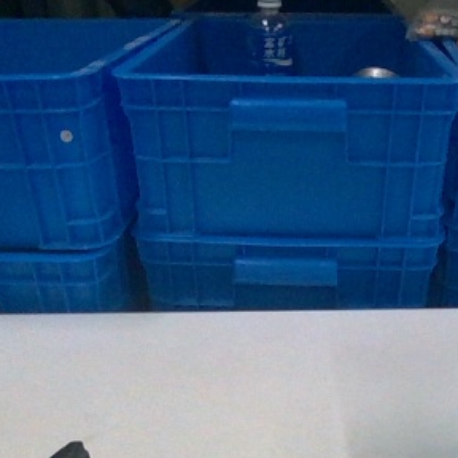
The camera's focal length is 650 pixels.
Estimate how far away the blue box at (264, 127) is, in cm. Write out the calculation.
Real size ~ 29.0 cm
Edge pixels: (131, 127), (450, 127)
Size in the image = 450 - 131 = 319 px
Distance from the camera = focal length * real size / size in the image = 650 * 29.0 / 319 = 59.1 cm
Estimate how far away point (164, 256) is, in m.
0.649
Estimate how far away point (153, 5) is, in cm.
130.7
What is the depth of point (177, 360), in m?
0.548
